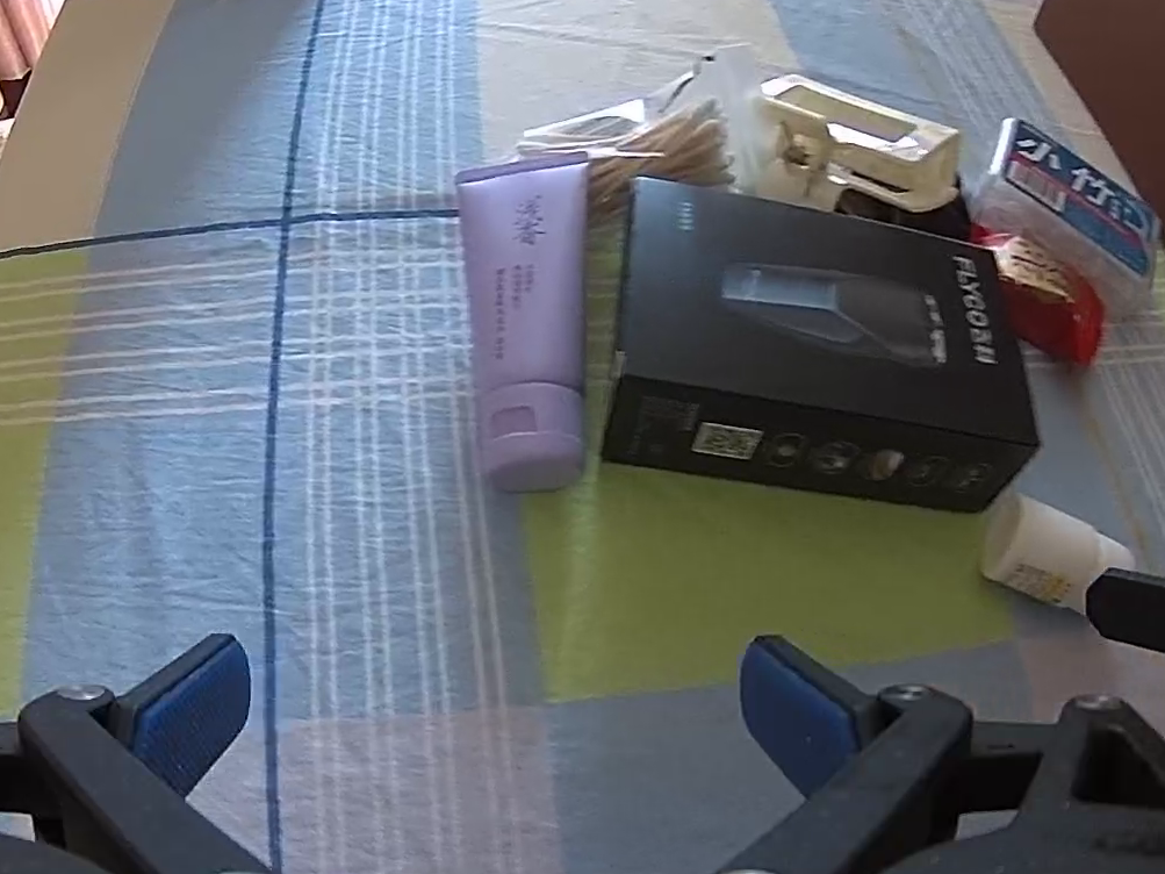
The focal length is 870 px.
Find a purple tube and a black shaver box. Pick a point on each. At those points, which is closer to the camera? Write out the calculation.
Purple tube: pixel (523, 213), depth: about 26.4 cm
Black shaver box: pixel (788, 344), depth: about 22.7 cm
Depths: 22.7 < 26.4
Closer: black shaver box
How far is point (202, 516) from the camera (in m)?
0.244
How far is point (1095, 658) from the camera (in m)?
0.224
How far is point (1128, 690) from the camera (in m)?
0.218
